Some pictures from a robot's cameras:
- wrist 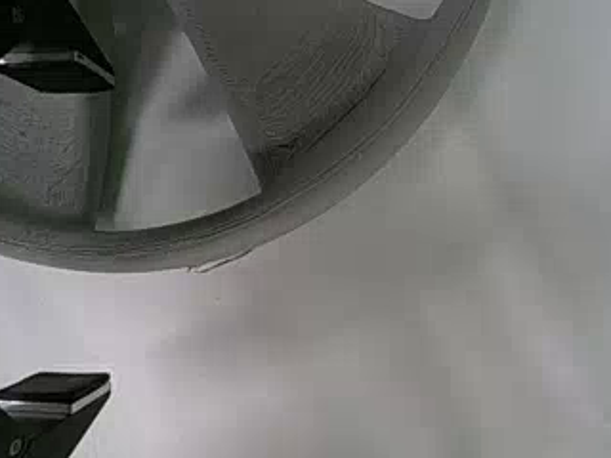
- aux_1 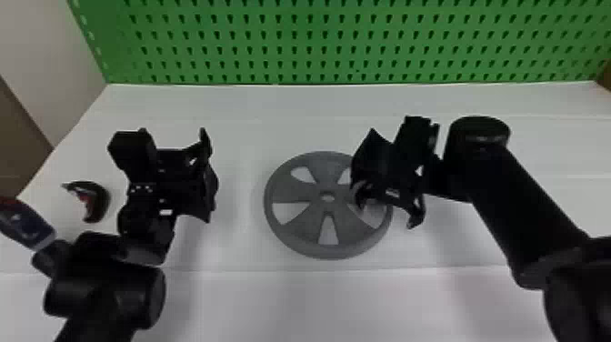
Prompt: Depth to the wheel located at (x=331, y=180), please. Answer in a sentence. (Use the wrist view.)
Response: The wheel located at (x=331, y=180) has a depth from the camera of 14.0 centimeters.

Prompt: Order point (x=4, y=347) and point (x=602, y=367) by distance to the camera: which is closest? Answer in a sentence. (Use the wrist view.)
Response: Comparing point (x=4, y=347) with point (x=602, y=367), the nearer to the camera is point (x=602, y=367).

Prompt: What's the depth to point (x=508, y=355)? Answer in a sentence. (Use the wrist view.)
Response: The distance between the lens and point (x=508, y=355) is 17.2 centimeters.

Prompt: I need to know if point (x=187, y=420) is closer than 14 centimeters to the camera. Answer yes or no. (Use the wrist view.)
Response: no

